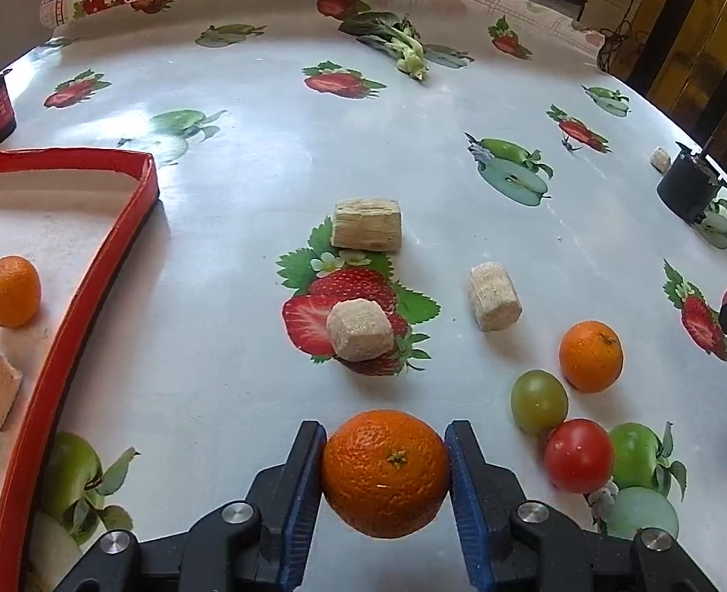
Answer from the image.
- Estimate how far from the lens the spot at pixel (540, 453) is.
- 16.5cm.
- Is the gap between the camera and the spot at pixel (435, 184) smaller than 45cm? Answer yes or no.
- Yes.
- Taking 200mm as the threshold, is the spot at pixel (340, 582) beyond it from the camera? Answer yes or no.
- No.
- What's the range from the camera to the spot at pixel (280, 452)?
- 15.0cm.
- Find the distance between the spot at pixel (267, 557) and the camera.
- 6.8cm.
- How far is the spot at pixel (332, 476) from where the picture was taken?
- 10.2cm.
